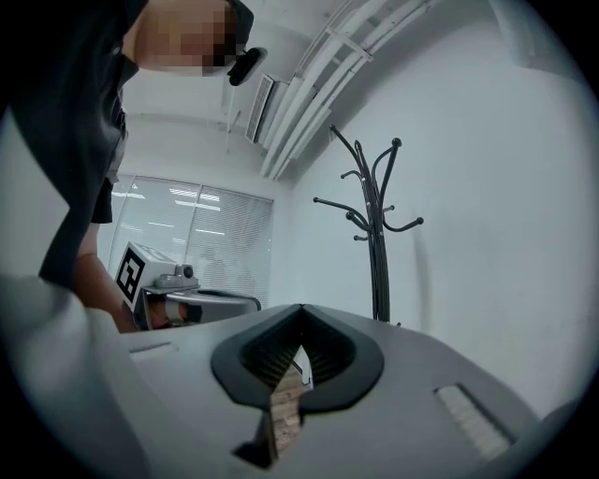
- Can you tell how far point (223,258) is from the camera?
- 1.60 m
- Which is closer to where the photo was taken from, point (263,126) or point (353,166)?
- point (353,166)
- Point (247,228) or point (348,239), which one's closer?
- point (348,239)
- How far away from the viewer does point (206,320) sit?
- 0.12 m
